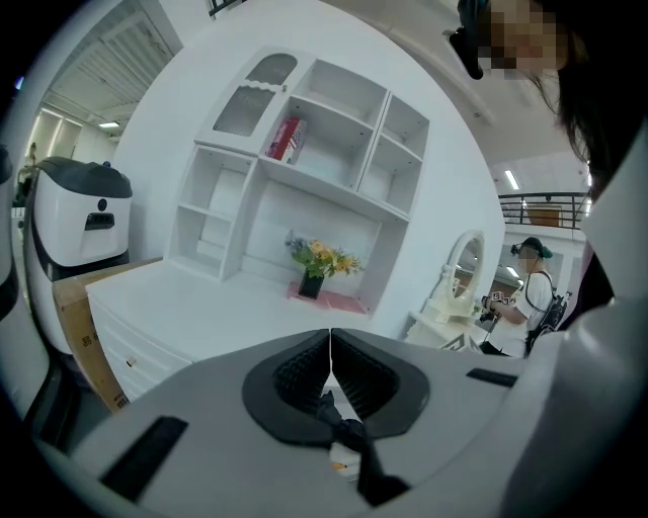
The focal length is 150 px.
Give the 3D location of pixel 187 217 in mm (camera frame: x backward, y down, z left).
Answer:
(-530, -176, 614)

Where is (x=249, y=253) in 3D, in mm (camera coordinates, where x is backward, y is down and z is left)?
(-765, -17, 409)

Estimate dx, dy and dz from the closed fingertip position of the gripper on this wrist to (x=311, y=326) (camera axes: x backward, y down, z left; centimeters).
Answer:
(-38.7, 18.7, 6.0)

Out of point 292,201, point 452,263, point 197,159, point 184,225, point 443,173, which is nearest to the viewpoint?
point 197,159

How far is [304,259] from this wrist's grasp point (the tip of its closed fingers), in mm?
562

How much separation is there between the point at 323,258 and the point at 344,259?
0.08 m

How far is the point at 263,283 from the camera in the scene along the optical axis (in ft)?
2.28

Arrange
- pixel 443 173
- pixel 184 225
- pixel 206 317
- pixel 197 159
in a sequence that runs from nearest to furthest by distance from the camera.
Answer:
pixel 206 317 → pixel 197 159 → pixel 184 225 → pixel 443 173

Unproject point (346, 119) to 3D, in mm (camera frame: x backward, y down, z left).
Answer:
(-533, -599, -89)

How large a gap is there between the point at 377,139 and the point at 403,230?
1.431 feet

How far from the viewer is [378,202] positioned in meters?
0.61

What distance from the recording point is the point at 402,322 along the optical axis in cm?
108.0

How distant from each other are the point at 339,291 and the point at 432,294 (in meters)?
0.83

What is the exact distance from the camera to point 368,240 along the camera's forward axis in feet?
2.91

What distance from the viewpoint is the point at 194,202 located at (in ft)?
1.79

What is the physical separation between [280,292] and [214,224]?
0.52 meters

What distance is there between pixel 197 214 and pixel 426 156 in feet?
3.89

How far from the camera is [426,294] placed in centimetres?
108.7

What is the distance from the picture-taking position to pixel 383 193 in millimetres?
853

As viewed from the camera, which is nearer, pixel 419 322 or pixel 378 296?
pixel 378 296

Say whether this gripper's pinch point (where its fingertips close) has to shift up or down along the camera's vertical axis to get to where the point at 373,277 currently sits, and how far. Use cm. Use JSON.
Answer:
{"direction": "down", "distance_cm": 6.3}

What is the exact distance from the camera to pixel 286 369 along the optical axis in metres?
0.06

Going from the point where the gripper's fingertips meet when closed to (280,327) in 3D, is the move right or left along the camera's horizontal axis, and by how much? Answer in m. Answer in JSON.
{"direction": "left", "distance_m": 0.147}

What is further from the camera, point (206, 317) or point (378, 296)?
point (378, 296)

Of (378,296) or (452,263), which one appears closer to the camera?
(378,296)

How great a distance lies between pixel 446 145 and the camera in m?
0.89

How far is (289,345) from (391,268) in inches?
27.56
